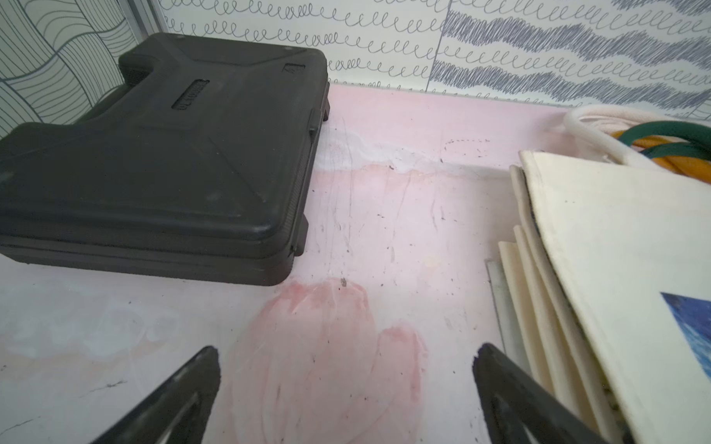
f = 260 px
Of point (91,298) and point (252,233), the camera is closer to point (252,233).
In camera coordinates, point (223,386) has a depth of 14.2 centimetres.
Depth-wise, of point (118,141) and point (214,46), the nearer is point (118,141).
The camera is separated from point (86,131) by 15.8 centimetres.
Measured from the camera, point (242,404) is 13.9 centimetres away.
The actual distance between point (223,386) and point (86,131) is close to 16.9 centimetres.
